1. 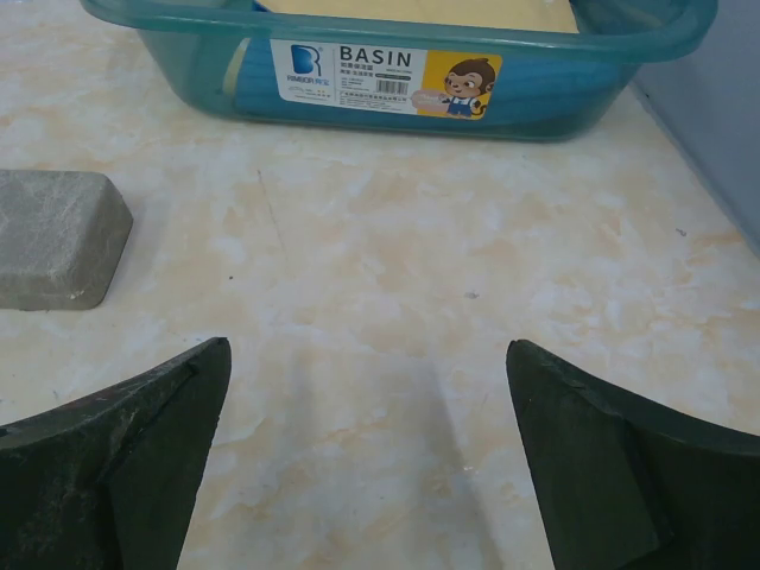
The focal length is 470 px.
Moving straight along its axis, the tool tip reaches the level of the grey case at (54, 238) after eight centimetres.
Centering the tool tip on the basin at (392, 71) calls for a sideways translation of one centimetre to the right.
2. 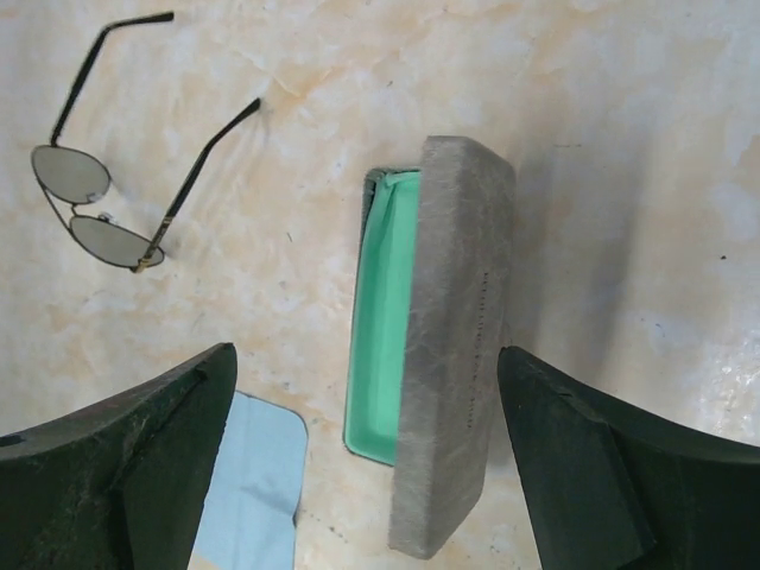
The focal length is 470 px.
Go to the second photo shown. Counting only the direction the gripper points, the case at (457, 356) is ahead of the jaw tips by one centimetre.
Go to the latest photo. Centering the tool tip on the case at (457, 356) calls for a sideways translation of three centimetres to the right.
